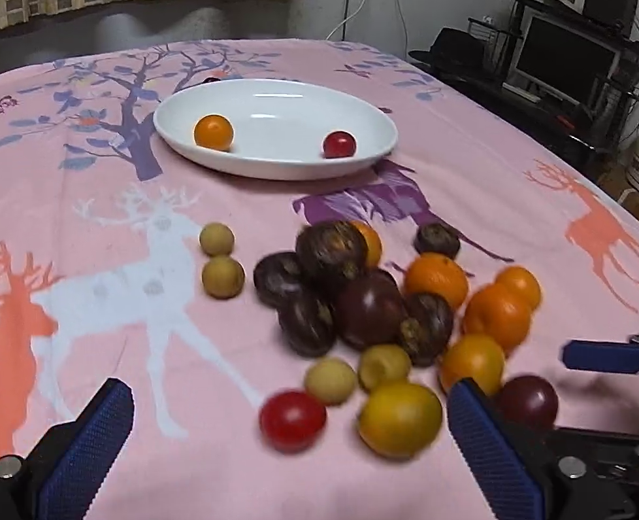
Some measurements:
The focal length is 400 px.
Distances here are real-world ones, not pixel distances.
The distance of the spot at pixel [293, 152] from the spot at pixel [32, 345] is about 11.7 inches.
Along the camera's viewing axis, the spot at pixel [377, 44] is 52.6 inches out.
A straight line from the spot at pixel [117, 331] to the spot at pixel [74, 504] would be 6.2 inches long.
